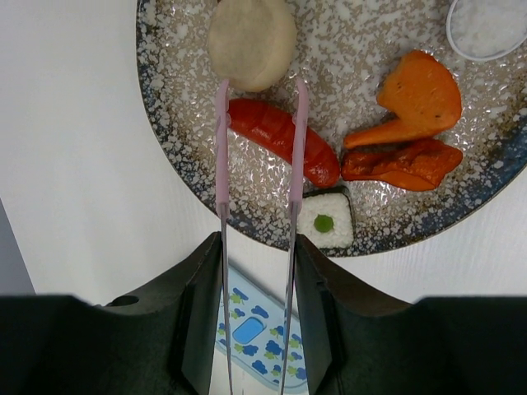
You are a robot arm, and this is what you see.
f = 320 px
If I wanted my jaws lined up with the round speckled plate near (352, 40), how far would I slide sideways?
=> 2 inches to the right
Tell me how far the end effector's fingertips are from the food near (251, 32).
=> approx. 5 inches
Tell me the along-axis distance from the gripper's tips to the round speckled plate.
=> approx. 5 inches
